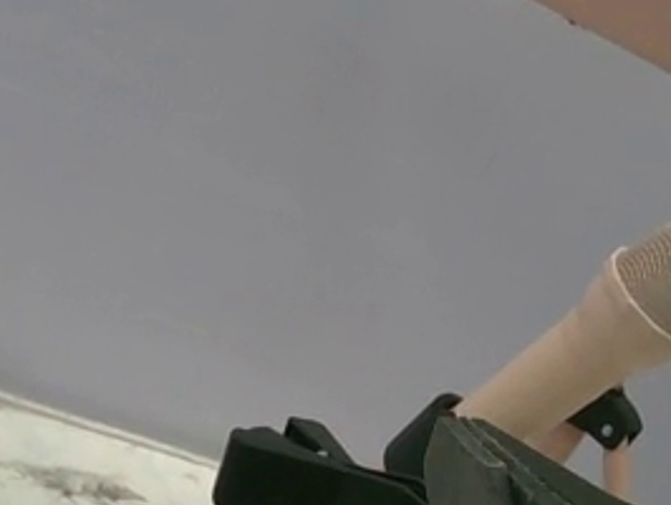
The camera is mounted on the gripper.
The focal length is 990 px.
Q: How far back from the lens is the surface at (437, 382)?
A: 87.6 centimetres
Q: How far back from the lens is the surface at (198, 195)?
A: 75.4 centimetres
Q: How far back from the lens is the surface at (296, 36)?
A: 72.3 centimetres
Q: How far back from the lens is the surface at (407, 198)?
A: 79.7 centimetres
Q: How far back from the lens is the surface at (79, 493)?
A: 70.6 centimetres
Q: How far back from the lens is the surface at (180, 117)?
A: 72.6 centimetres
